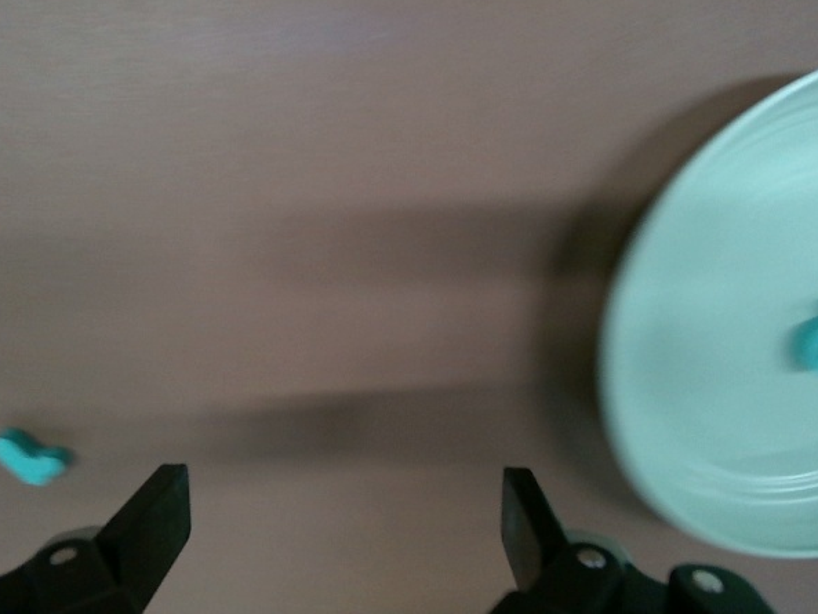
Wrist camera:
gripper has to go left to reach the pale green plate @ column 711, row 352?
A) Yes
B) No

B)

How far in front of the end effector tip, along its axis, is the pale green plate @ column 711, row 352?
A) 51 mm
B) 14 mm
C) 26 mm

A)

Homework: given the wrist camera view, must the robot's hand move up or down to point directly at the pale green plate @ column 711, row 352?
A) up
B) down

A)

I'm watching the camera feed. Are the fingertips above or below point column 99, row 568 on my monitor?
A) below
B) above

B)

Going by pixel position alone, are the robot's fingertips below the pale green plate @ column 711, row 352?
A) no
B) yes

B)

